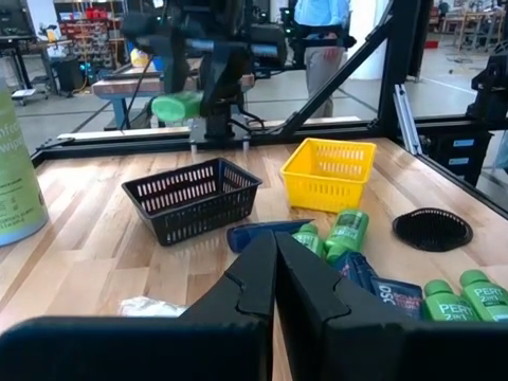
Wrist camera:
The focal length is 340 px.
<question>Seen from the wrist camera, if the gripper carried a box over to the green bottle near [490, 300], which way would the gripper move, right or left?</question>
<answer>right</answer>
<question>If paint floods the photo upward from the bottom, does the green bottle near [490, 300] stay clear of it longer than the black disc near [431, 229]?</question>
<answer>no</answer>
<question>To centre the green bottle near [490, 300] in a zoomed-in view, which direction should the image itself be dragged, right or left?</question>
<answer>left</answer>
